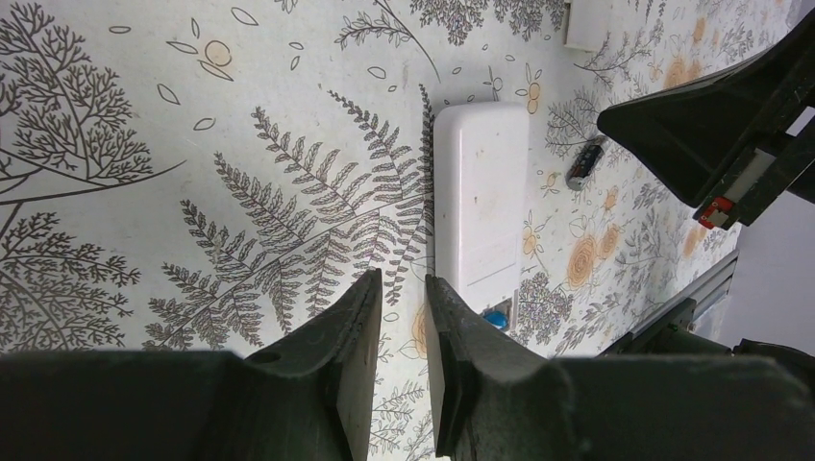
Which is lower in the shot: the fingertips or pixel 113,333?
Pixel 113,333
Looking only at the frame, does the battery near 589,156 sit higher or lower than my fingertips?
Higher
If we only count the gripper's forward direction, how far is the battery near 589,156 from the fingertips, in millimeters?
131 millimeters
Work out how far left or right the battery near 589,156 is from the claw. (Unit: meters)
Right: 0.120 meters
